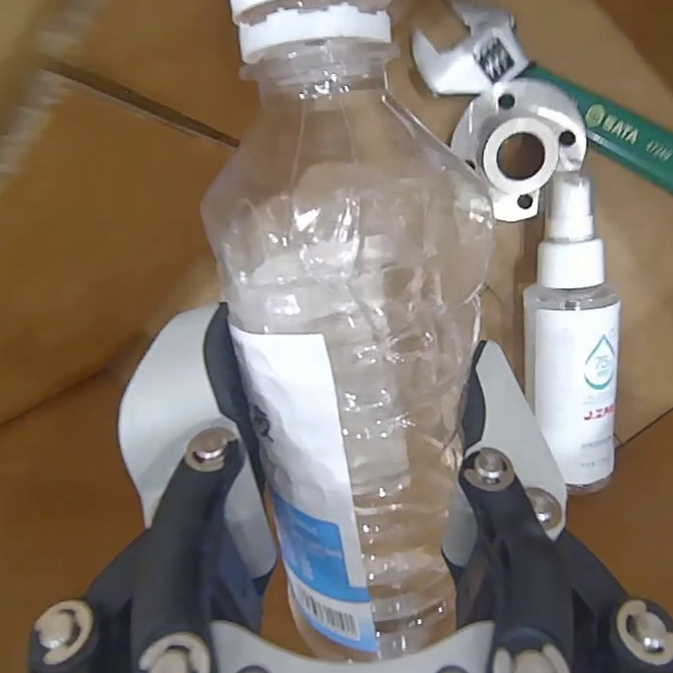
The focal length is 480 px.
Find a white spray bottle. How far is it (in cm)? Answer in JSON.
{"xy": [570, 308], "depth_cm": 19.5}
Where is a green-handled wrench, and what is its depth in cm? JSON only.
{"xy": [490, 55], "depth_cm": 19.3}
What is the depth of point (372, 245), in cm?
9.0
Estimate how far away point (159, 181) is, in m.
0.14
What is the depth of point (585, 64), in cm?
19.9
